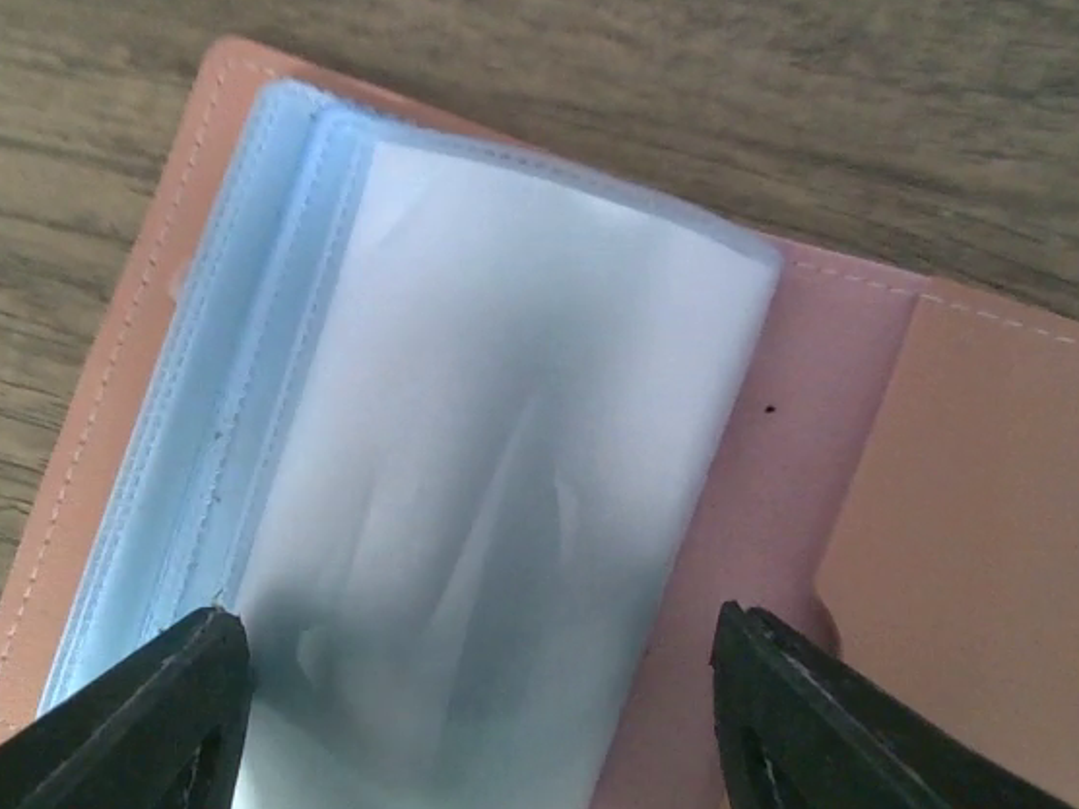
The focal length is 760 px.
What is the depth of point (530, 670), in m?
0.090
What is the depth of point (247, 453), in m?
0.101
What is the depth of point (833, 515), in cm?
10.4
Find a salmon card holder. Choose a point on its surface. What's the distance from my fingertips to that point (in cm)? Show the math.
Where the fingertips would meet: at (480, 655), depth ≈ 9.5 cm
Salmon card holder: at (404, 342), depth ≈ 9.1 cm
Forward = object depth - fingertip depth = 9.1 - 9.5 = -0.4 cm
Right of the fingertips ≈ -0.9 cm
Down from the fingertips ≈ -3.9 cm
Total distance = √(forward² + right² + down²) = √((-0.4)² + (-0.9)² + (-3.9)²) = 4.0 cm
